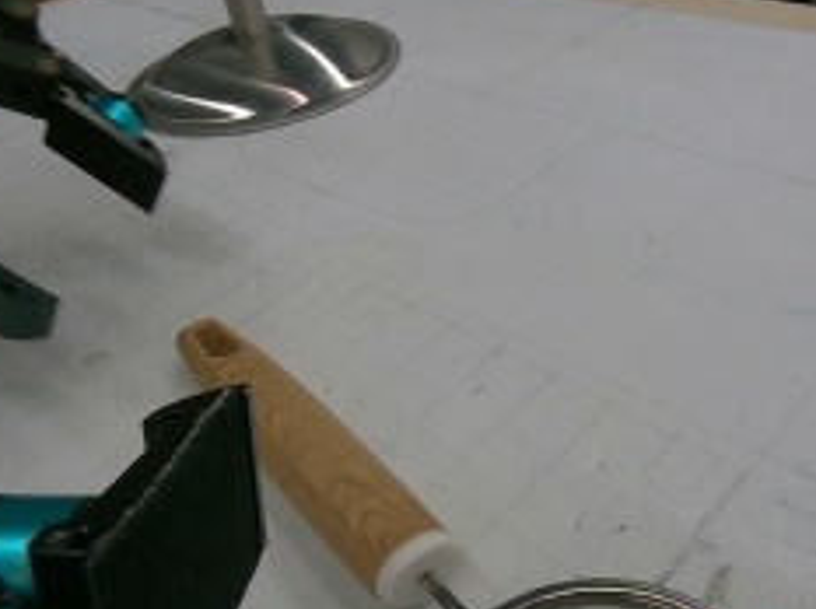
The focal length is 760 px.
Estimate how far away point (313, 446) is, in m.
0.178
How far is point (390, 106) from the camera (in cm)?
35.8
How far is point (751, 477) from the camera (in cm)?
18.0
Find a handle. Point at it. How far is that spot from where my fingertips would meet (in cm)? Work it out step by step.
Where the fingertips would meet: at (524, 456), depth ≈ 11.2 cm
Handle: at (386, 537), depth ≈ 15.7 cm
Forward = object depth − fingertip depth = 15.7 − 11.2 = 4.5 cm
Right of the fingertips ≈ -2.5 cm
Down from the fingertips ≈ 2.0 cm
Straight-line distance = √(forward² + right² + down²) = √(4.5² + (-2.5)² + 2.0²) = 5.5 cm
